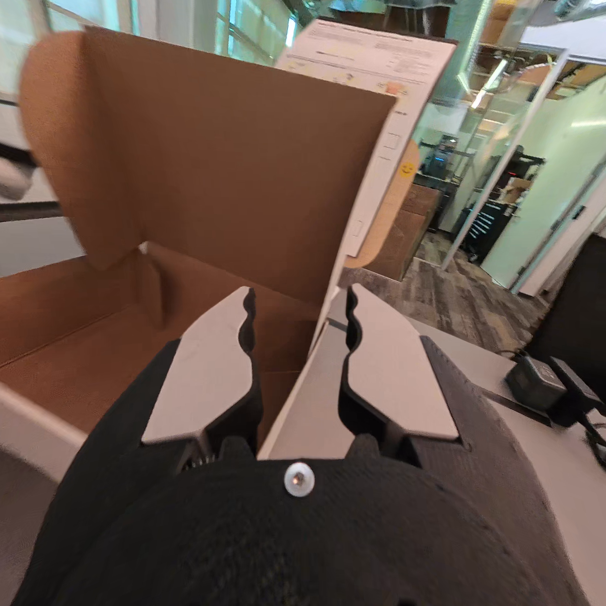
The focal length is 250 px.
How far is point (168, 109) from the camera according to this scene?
0.847 feet

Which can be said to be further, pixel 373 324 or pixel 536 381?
pixel 536 381

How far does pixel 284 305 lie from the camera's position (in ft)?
1.166

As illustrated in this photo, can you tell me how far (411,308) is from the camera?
7.670 ft

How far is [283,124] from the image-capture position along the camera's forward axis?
233mm

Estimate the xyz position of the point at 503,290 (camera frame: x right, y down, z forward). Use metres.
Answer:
(2.786, -0.173, 3.526)

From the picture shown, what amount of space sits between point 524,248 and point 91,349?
4667mm

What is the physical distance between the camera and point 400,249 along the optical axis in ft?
8.778

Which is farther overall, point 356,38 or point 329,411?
point 356,38

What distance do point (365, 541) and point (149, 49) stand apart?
36.2cm

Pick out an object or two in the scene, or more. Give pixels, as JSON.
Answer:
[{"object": "glass wall", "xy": [492, 82]}]

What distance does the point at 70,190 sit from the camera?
0.264 metres

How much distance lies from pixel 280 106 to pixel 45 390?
1.221ft

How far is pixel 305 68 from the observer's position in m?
0.457

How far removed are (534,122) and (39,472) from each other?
249.68 inches

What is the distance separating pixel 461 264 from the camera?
13.858 ft

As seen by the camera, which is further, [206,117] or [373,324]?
[206,117]

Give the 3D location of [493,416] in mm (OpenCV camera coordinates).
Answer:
(48, 29, 65)
